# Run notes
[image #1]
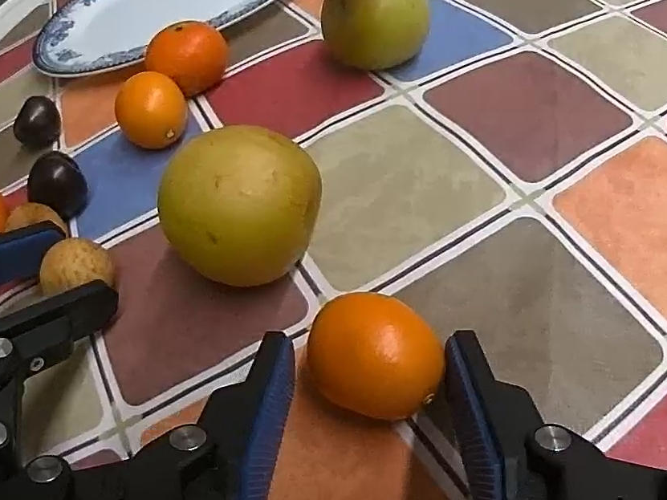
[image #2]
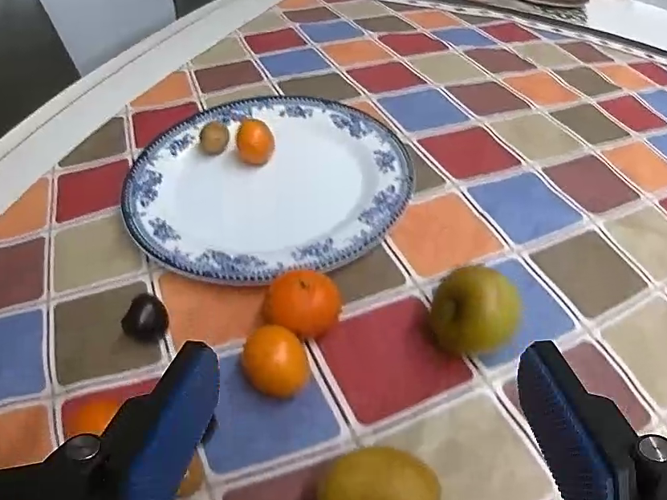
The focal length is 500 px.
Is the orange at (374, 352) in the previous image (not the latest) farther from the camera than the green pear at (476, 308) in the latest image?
No.

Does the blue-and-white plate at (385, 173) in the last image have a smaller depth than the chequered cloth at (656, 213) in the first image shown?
No.

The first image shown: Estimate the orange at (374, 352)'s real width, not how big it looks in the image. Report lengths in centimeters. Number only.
3.4

